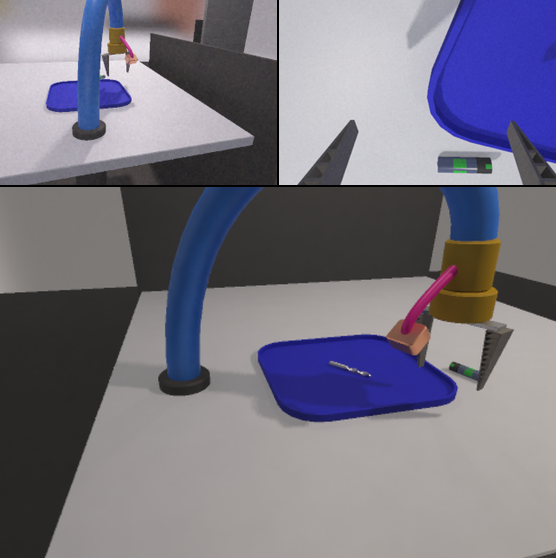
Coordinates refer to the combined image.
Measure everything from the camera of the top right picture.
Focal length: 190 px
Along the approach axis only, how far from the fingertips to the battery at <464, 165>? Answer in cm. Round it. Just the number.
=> 4
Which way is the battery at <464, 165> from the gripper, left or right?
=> right
